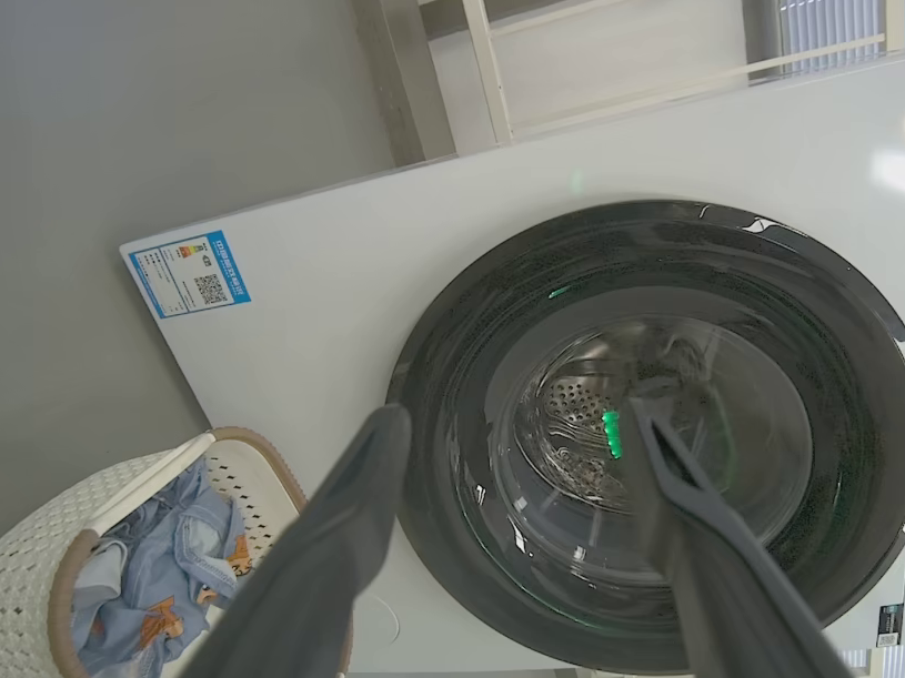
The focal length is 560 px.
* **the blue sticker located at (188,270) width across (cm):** 6.4
